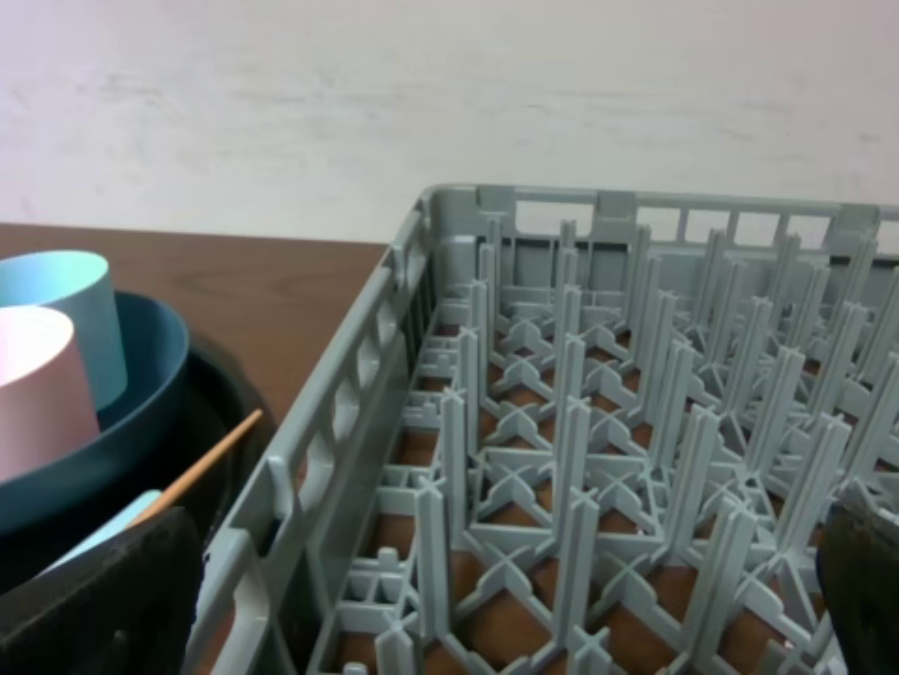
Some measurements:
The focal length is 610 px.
Is the gripper more to the left than the pink cup at pixel (4, 409) is? Return JSON.
Answer: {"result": false}
Find the left/right offset of the pale blue cup at pixel (14, 284) relative to the tips of the gripper. Report lengths in mm. Return JSON. Use signs: + is right.
Answer: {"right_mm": -289}
How much farther forward along the gripper's pointing direction is the pink cup at pixel (4, 409) than the fingertips (mm)? Return JSON.
Answer: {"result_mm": 145}
